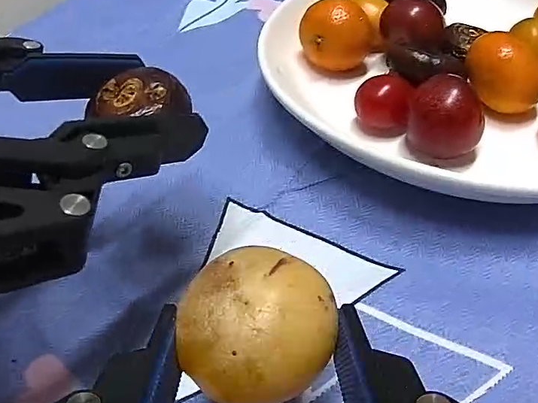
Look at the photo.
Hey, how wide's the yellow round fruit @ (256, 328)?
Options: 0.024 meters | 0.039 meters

0.039 meters

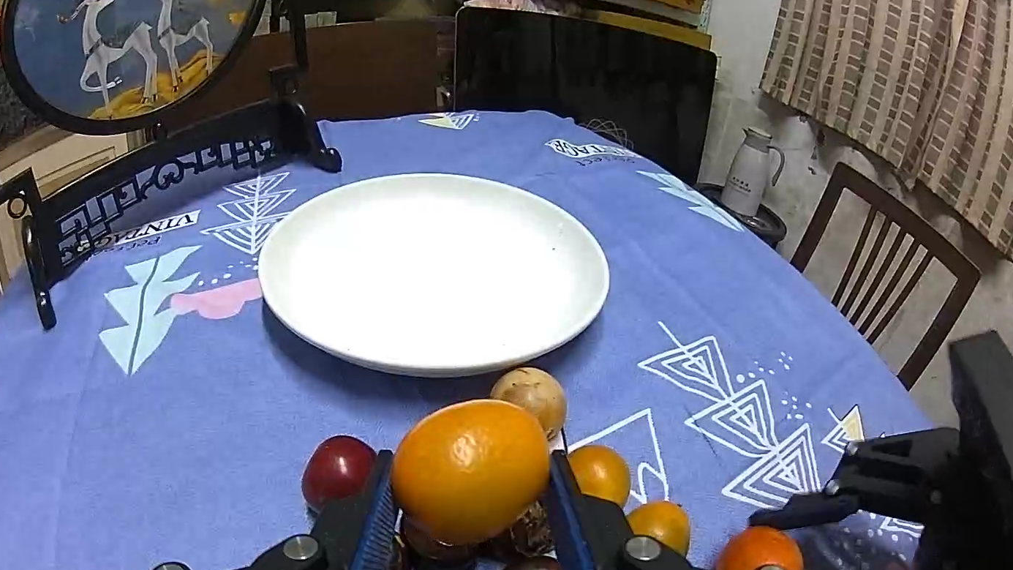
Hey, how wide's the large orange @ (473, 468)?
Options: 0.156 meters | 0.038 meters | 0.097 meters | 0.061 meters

0.038 meters

